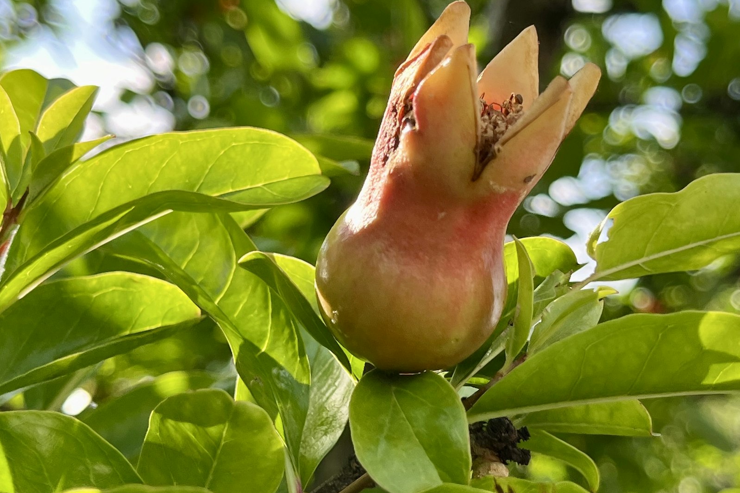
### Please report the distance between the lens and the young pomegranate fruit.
Roughly 175 mm.

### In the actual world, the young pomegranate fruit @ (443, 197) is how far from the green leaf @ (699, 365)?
Approximately 40 mm.

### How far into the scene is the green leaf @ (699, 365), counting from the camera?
The green leaf @ (699, 365) sits about 174 mm away.

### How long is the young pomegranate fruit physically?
around 48 mm

